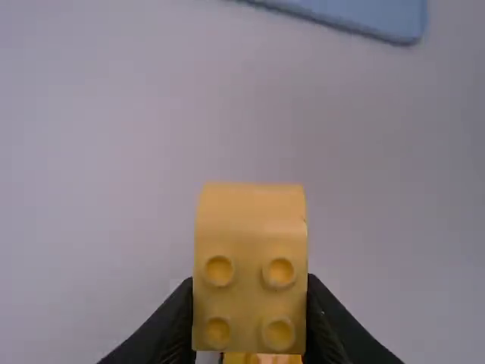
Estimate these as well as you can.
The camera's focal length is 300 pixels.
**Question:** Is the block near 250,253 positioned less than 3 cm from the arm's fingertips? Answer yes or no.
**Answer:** yes

